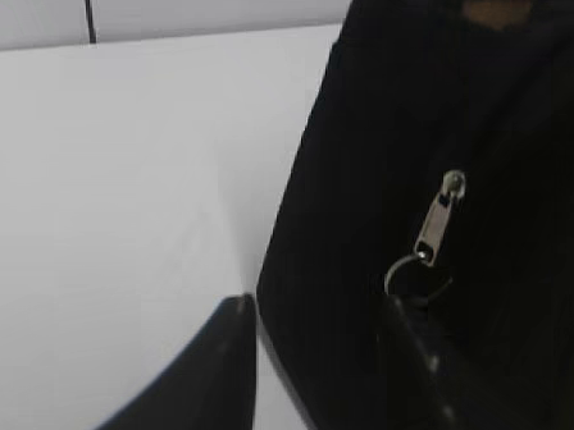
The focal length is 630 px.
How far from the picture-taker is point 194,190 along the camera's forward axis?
39.7 cm

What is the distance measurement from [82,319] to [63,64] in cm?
25.1

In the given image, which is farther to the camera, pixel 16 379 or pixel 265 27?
pixel 265 27

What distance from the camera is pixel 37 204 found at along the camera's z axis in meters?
0.376

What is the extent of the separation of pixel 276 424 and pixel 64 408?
0.301ft

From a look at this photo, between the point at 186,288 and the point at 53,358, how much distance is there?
7.3cm

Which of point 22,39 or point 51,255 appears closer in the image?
point 51,255

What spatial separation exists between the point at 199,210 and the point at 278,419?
0.462 feet

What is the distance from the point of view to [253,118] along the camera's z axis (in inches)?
17.92

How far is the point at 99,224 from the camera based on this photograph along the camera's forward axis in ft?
1.207

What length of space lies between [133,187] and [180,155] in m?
0.042

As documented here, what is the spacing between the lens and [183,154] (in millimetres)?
422

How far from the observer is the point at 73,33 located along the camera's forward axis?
1.694 feet

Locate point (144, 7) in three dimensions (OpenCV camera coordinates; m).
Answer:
(-0.118, -0.173, 0.518)

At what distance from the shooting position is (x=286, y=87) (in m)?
0.486

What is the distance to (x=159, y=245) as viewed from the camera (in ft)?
1.189

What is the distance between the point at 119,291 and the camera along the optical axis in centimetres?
33.4

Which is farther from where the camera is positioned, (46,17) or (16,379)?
(46,17)

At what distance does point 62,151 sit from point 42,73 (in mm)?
99

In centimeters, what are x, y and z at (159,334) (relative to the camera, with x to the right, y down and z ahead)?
(-6.3, 5.9, 31.8)

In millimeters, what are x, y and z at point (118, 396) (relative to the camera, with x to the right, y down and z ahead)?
(-74, 80, 289)
